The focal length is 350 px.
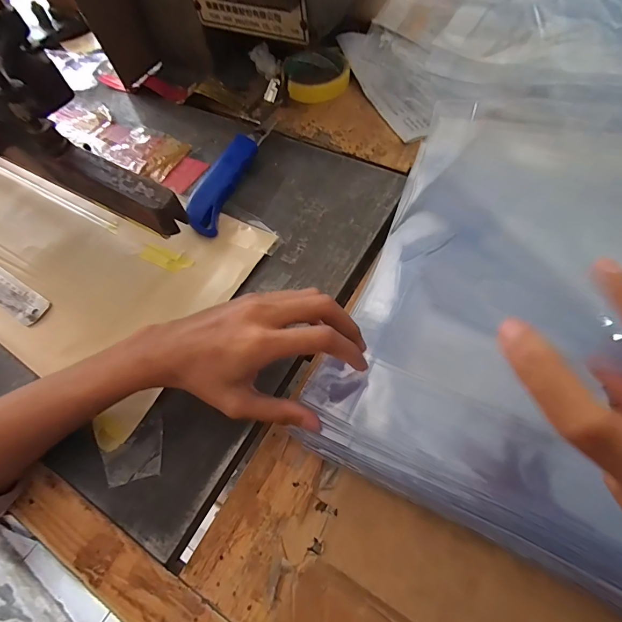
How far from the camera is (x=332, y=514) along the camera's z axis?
23.2 centimetres

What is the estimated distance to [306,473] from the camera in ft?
0.827

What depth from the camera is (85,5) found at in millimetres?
424

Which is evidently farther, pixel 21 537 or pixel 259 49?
pixel 21 537

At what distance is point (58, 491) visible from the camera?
0.841 ft

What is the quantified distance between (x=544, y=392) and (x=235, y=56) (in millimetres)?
548

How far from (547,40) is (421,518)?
0.442 meters

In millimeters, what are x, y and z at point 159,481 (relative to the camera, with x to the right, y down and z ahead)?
(-107, 121, 252)

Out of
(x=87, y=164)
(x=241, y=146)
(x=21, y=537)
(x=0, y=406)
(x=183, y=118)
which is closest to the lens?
(x=0, y=406)

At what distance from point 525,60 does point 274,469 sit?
433 millimetres

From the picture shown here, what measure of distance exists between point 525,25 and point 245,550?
1.739 ft

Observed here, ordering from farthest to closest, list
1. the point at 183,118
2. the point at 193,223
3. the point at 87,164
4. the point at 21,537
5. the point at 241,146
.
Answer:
the point at 21,537 → the point at 183,118 → the point at 241,146 → the point at 193,223 → the point at 87,164

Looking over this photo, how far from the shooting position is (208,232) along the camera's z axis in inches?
13.85

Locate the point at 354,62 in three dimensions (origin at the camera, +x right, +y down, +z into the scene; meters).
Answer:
(0.056, -0.324, 0.463)

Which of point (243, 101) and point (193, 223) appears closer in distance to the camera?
point (193, 223)

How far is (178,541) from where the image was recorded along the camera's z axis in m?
0.234

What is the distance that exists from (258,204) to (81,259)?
0.185 meters

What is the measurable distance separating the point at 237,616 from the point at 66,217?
15.44 inches

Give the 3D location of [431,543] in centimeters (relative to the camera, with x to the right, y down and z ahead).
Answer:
(7.4, 14.4, 22.0)

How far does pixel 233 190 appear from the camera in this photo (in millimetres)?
378

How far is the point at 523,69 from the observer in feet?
1.114

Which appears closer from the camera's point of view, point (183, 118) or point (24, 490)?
point (24, 490)

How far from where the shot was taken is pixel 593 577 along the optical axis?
194 millimetres
